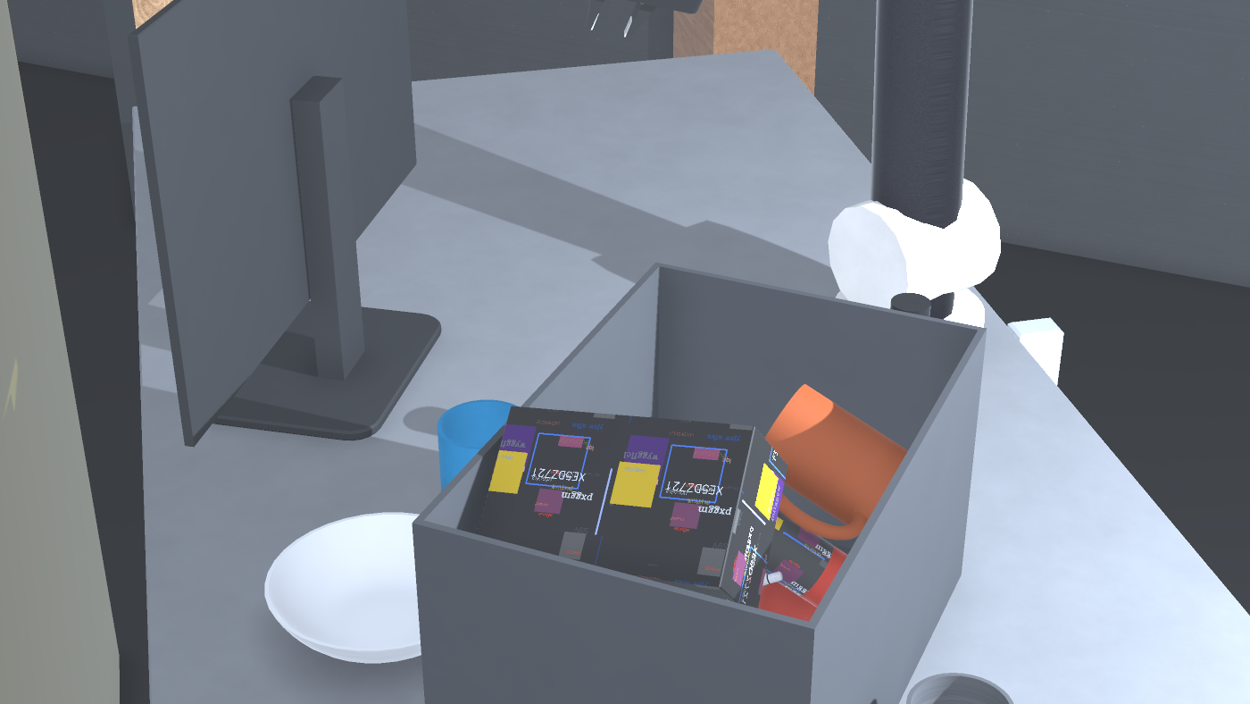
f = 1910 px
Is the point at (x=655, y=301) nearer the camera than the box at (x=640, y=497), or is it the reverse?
the box at (x=640, y=497)
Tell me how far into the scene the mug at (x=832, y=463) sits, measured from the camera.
134 cm
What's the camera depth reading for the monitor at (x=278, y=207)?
160 cm
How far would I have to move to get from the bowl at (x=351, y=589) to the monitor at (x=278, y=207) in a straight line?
34 cm
